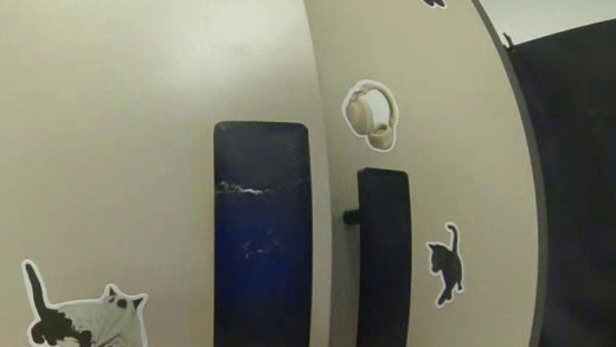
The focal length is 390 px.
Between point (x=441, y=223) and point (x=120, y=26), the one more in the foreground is point (x=120, y=26).
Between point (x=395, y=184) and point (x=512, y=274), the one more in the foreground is point (x=395, y=184).
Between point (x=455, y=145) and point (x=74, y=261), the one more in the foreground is point (x=74, y=261).
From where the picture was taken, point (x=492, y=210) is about 24.4 cm away.
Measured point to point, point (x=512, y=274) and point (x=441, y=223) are 8.2 cm apart.
